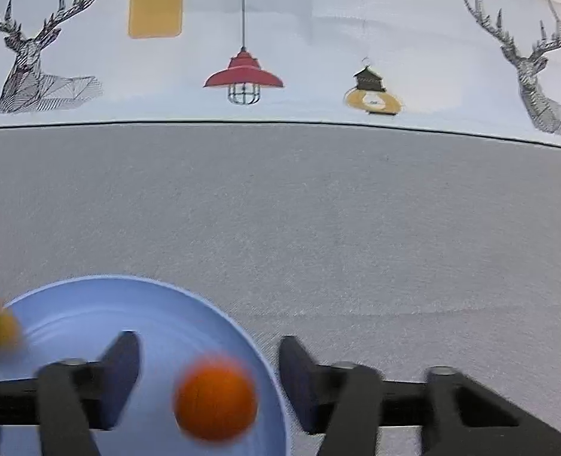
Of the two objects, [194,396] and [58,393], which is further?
[194,396]

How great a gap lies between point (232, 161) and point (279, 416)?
0.231 m

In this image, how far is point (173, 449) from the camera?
21.1 cm

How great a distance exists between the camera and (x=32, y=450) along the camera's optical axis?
175 mm

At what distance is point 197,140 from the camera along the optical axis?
0.395 metres

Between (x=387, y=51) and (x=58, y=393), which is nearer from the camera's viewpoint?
(x=58, y=393)

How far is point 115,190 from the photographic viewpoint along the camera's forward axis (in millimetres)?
345

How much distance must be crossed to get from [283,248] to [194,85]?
0.731ft

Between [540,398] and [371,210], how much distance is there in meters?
0.194

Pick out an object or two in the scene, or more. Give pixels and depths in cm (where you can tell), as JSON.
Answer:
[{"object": "blue plate", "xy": [94, 305], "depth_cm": 25.4}, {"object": "small yellow fruit", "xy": [2, 330]}]

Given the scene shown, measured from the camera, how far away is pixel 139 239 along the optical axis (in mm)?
313

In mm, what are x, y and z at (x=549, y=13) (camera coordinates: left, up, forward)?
(-382, 288, 483)

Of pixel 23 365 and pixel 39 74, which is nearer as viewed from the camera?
pixel 23 365

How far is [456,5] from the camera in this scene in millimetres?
475

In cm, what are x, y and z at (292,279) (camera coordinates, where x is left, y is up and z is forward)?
(-0.9, -3.5, 30.1)

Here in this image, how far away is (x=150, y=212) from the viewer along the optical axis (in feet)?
1.090

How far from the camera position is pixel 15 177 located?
1.129ft

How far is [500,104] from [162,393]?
48.0 cm
